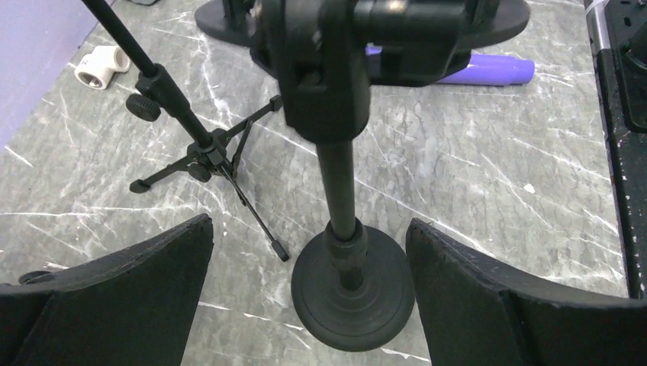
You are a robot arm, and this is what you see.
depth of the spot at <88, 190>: 38.3 centimeters
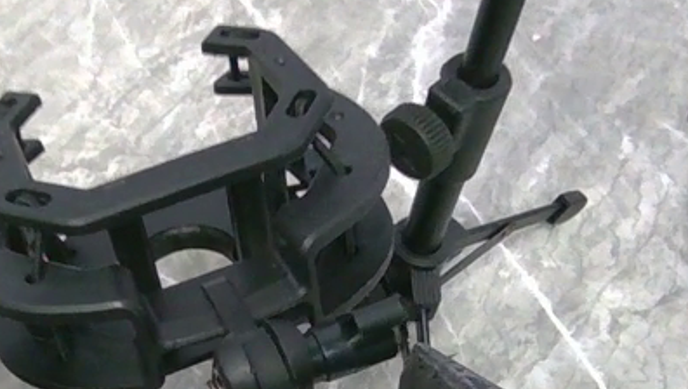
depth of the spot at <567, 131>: 42.6 centimeters
